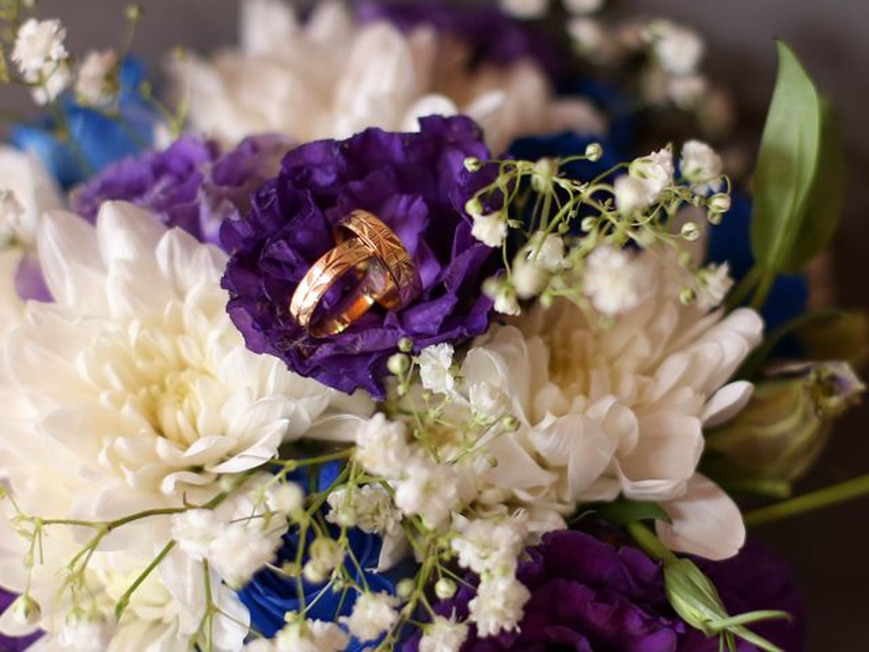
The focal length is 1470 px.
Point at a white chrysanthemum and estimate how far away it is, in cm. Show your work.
Pixel: (619, 405)
Opposite edges: (462, 375), (736, 410)
Size in pixels = sqrt((736 - 462)**2 + (410 - 375)**2) = 276 px
Physical size ~ 5.4 cm
Distance from the camera = focal length * physical size / size in pixels = 1470 * 5.4 / 276 = 28.8 cm
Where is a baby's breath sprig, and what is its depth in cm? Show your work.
Pixel: (596, 226)
Opposite edges: (477, 237), (729, 207)
Size in pixels = sqrt((729 - 477)**2 + (237 - 207)**2) = 254 px
Physical size ~ 4.6 cm
Distance from the camera = focal length * physical size / size in pixels = 1470 * 4.6 / 254 = 26.6 cm
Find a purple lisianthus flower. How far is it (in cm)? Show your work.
Pixel: (306, 234)
Opposite edges: (246, 340), (485, 147)
Size in pixels = sqrt((485 - 246)**2 + (340 - 147)**2) = 307 px
Physical size ~ 5.8 cm
Distance from the camera = focal length * physical size / size in pixels = 1470 * 5.8 / 307 = 27.8 cm
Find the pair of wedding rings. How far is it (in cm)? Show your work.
Pixel: (355, 277)
Opposite edges: (299, 323), (399, 239)
Size in pixels = sqrt((399 - 299)**2 + (323 - 239)**2) = 131 px
Physical size ~ 2.5 cm
Distance from the camera = focal length * physical size / size in pixels = 1470 * 2.5 / 131 = 28.1 cm
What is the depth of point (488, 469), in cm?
27.5
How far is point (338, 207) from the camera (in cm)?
28.4
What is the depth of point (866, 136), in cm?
40.1
